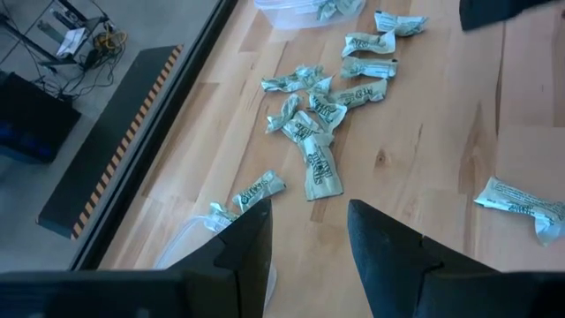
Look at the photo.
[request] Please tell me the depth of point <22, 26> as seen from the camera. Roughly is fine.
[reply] 2.79 m.
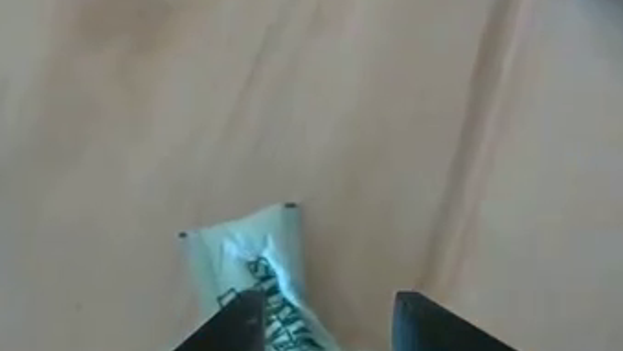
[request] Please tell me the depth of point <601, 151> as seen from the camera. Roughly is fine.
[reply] 0.15 m.
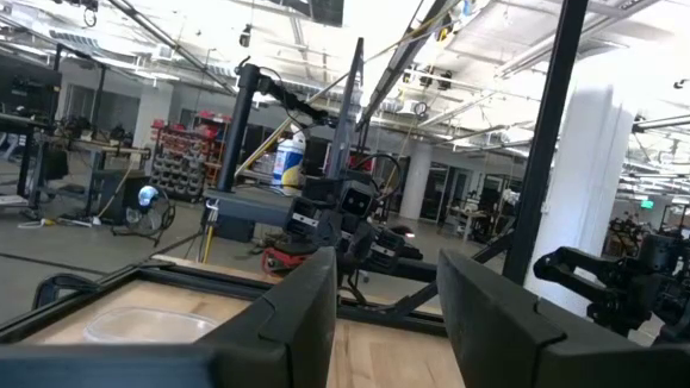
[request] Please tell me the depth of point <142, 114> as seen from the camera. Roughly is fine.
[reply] 4.97 m.
